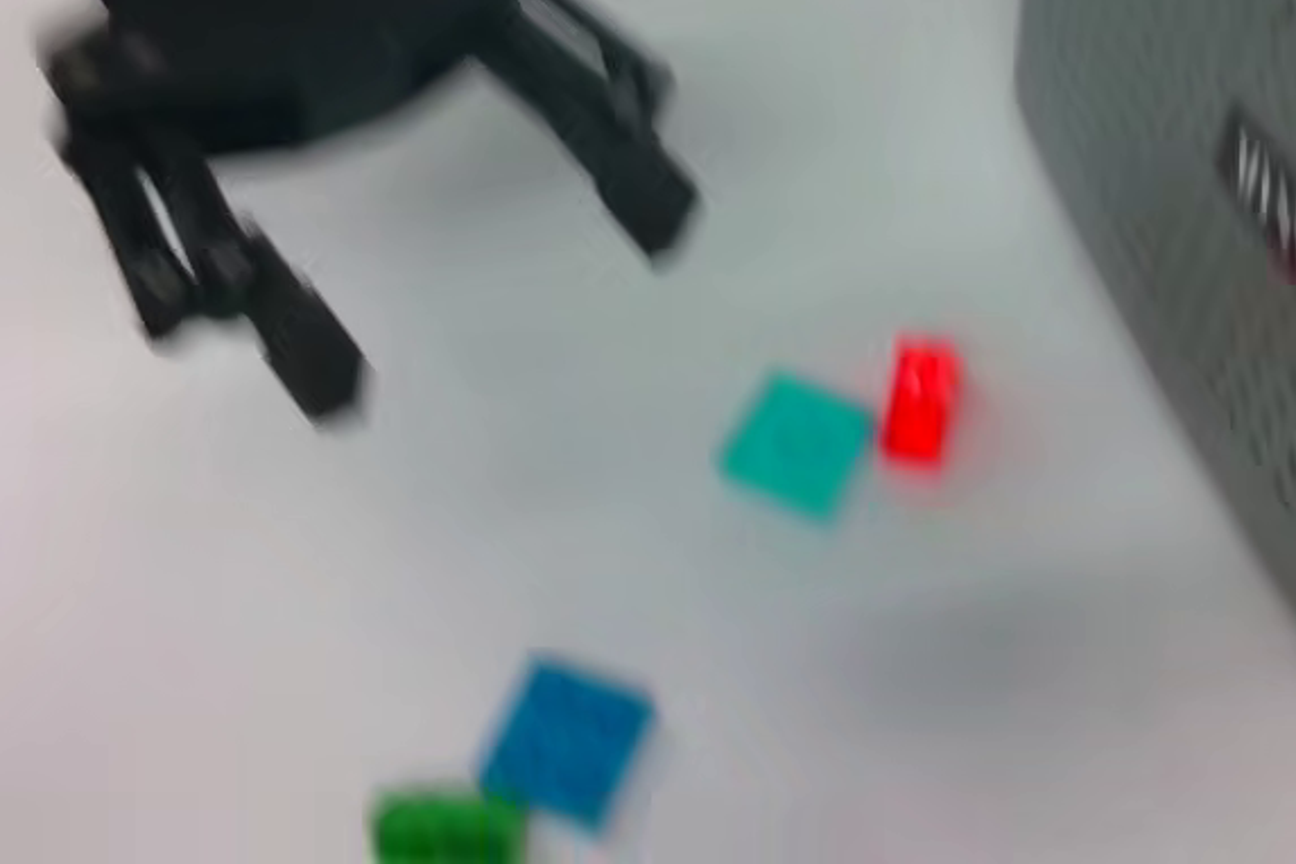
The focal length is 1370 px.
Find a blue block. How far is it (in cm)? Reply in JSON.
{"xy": [575, 729], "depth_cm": 30.0}
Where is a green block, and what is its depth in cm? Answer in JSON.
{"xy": [430, 828], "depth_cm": 29.2}
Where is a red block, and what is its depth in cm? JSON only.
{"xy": [928, 365], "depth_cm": 34.7}
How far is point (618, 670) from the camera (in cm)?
31.7
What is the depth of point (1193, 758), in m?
0.297
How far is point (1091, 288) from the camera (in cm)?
36.8
